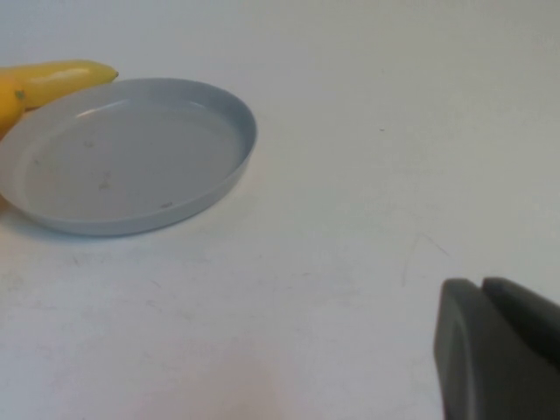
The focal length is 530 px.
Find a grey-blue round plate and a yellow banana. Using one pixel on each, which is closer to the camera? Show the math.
Grey-blue round plate: at (129, 157), depth ≈ 38.5 cm
Yellow banana: at (49, 80), depth ≈ 43.4 cm
Compare the depths: 38.5 < 43.4
Closer: grey-blue round plate
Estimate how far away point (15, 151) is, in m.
0.374
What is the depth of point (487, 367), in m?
0.079
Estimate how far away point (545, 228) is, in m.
0.327
